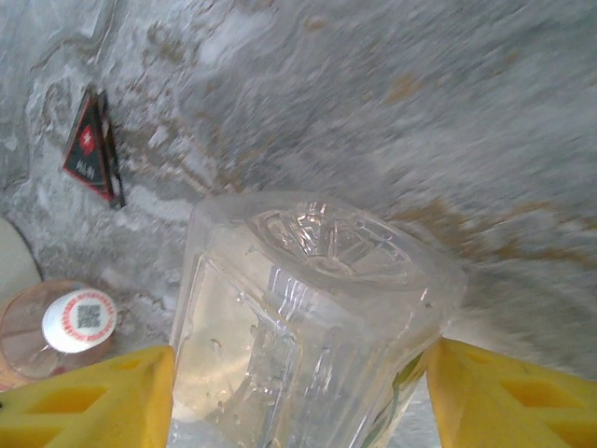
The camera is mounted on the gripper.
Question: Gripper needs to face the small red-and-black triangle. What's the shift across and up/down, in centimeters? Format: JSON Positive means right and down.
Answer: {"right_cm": -11.9, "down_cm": -1.7}

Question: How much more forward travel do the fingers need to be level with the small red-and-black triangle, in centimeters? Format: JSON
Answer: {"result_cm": 13.1}

